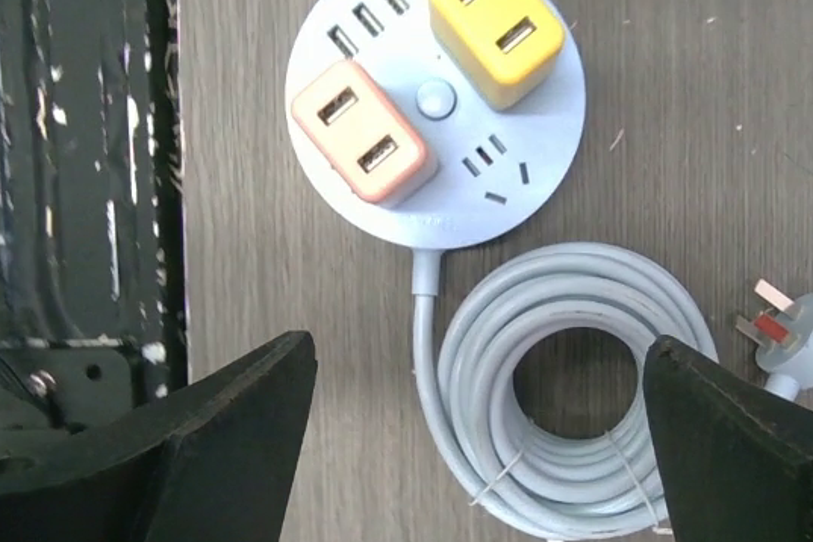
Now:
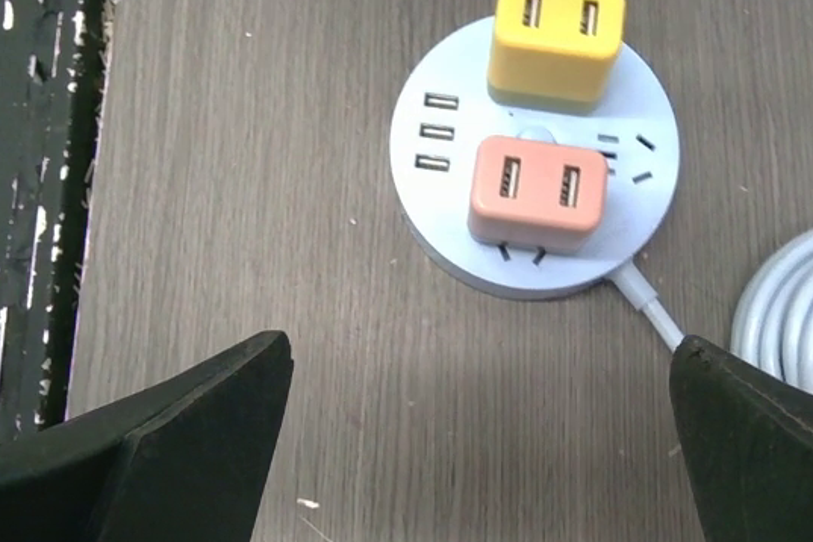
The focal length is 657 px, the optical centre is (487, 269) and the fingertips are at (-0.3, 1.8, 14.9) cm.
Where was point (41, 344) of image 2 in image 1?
[152, 236]
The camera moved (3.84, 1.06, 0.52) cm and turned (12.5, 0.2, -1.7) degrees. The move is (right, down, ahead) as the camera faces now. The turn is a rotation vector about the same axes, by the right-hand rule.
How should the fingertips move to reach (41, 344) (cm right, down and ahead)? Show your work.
Match in image 1: (152, 236)
Lens distortion: small
Without the rotation = (152, 236) rotated by (-12.5, -0.2, 1.7) degrees = (144, 370)
Disparity in x = 144 - 41 = 103 px
Pixels from centre = 144 - 487 = -343 px
Depth = (focal length * move right - pixels from centre * move ahead) / disparity = (657 * 3.84 - (-343) * 0.52) / 103 = (2522.88 - (-178.36)) / 103 = 2701.24 / 103 = 26.2 cm
Right of the camera: about -18.0 cm
Down from the camera: about 3.0 cm
From the fingertips = (right, down, depth) - fingertips = (-18.0, 3.0, 26.2) - (-0.3, 1.8, 14.9) = (-17.7, 1.2, 11.3) cm
Between the fingers? no
